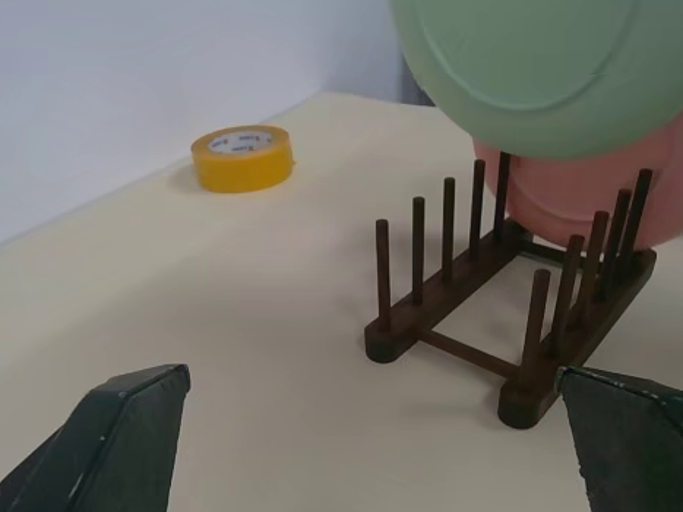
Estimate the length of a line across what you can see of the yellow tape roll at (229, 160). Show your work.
Real size ~ 10.2 cm
Edges: (194, 164), (291, 154)
Size in pixels = sqrt((291 - 194)**2 + (164 - 154)**2) = 98 px
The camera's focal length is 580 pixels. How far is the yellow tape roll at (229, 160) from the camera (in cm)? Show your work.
Distance from the camera = focal length * real size / size in pixels = 580 * 10.2 / 98 = 60.4 cm
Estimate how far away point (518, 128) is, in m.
0.315
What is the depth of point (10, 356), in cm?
40.0
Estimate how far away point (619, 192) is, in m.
0.340
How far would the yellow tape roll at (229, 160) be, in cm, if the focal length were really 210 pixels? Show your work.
Distance from the camera = focal length * real size / size in pixels = 210 * 10.2 / 98 = 21.9 cm
